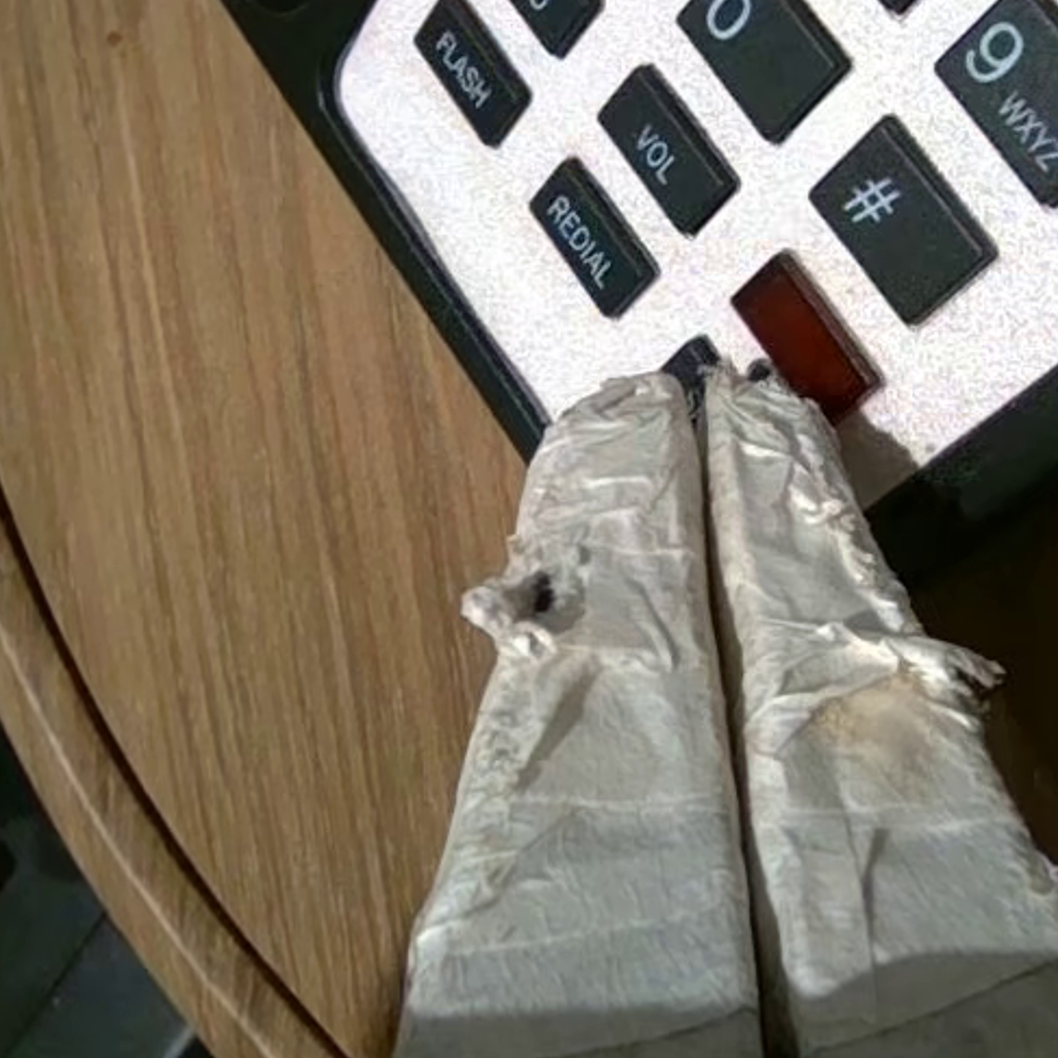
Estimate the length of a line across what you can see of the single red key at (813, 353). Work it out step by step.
Real span ≈ 1.5 cm
Edge pixels: (758, 274), (853, 410)
Apparent span = √((853 − 758)² + (410 − 274)²) = 166 px
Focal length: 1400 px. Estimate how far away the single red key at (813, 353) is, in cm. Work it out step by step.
Depth = focal length × real span ÷ apparent span = 1400 × 1.5 ÷ 166 = 12.7 cm
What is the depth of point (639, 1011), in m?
0.069
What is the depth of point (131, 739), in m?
0.253
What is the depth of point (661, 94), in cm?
12.9
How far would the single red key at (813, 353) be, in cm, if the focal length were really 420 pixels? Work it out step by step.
Depth = focal length × real span ÷ apparent span = 420 × 1.5 ÷ 166 = 3.8 cm
